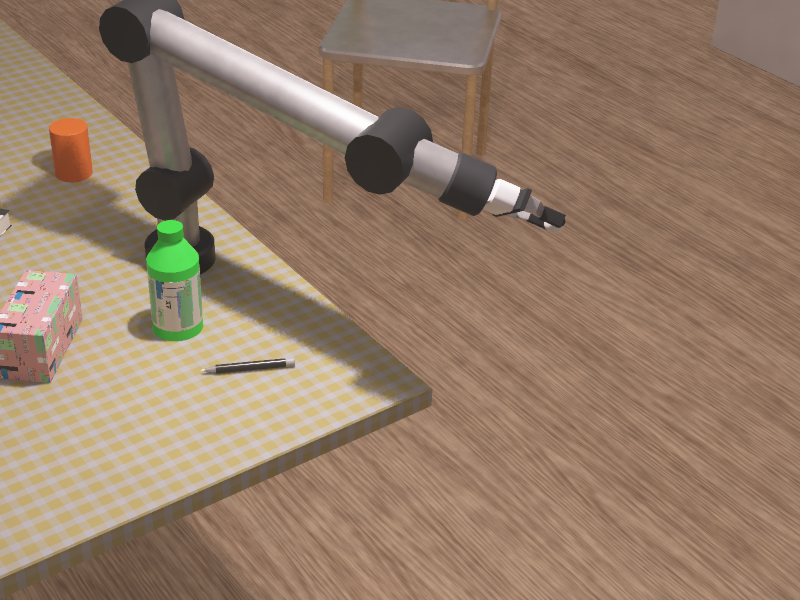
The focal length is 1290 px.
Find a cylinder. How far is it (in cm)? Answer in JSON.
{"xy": [71, 150], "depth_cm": 186.9}
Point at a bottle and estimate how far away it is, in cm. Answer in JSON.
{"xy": [174, 285], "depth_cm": 154.2}
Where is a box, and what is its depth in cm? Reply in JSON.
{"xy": [38, 325], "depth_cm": 148.9}
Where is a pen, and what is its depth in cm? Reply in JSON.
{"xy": [251, 365], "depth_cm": 153.9}
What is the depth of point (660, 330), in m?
3.17
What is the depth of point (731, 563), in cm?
253.1
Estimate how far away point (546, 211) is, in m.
1.41
